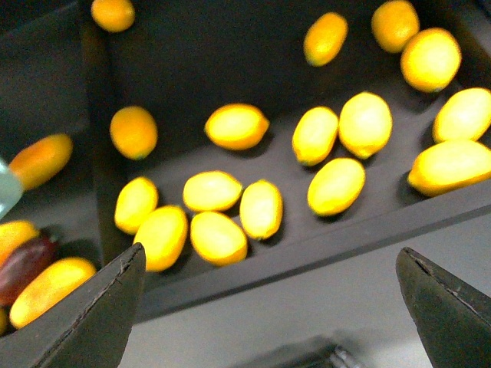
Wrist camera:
The lemon at (316, 130) sideways from the fingers: how far, in cm? No need to be exact. Tell me briefly. -> 8cm to the right or so.
How far sideways must you move the gripper to be aligned with the yellow fruit at (326, 34), in cm? No need to be exact. Tell me briefly. -> 11cm to the right, roughly.
Report the distance the yellow fruit at (326, 34) lies ahead of the fingertips along the gripper's heading. (in cm) No need to be exact. Tell me briefly. -> 42cm ahead.
